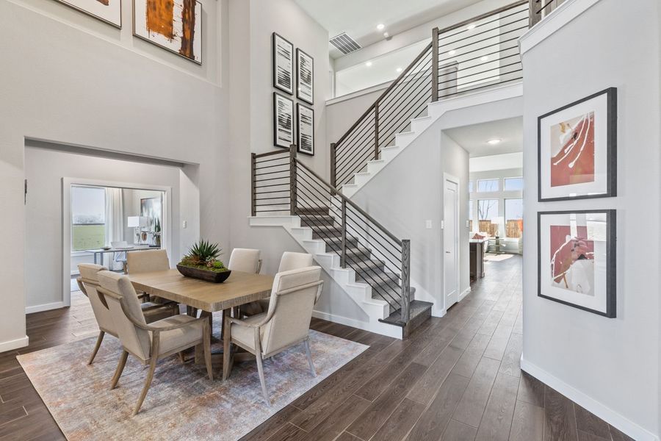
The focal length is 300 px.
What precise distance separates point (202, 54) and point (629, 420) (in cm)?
641

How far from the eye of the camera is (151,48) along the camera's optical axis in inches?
167

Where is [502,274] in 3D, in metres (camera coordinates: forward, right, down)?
(7.53, 4.35, 1.36)

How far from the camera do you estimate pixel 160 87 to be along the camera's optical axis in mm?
4305

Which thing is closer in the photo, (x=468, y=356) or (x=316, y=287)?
(x=316, y=287)

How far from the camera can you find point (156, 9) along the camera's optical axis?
426cm

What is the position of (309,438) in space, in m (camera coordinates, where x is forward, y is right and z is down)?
(1.90, -0.13, 1.39)

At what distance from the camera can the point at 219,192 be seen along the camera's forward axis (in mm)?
5090

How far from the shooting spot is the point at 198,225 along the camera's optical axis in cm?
486

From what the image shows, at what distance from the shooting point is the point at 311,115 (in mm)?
6113

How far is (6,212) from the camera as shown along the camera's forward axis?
10.3ft

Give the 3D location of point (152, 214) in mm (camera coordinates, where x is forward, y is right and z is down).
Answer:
(7902, -4725, -166)

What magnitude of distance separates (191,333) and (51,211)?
418 centimetres

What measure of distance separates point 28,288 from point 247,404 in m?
4.53

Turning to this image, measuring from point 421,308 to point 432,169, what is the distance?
1.96 meters

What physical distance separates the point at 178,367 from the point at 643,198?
386cm

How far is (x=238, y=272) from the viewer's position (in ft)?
11.8

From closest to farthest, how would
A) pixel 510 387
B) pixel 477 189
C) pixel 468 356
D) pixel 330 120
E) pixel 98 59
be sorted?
pixel 510 387, pixel 468 356, pixel 98 59, pixel 330 120, pixel 477 189

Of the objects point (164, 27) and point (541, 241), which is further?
point (164, 27)

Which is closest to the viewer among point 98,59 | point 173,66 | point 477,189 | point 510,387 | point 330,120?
point 510,387

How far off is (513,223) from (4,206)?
1376cm

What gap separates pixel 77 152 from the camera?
12.5 feet

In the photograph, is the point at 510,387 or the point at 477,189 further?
the point at 477,189
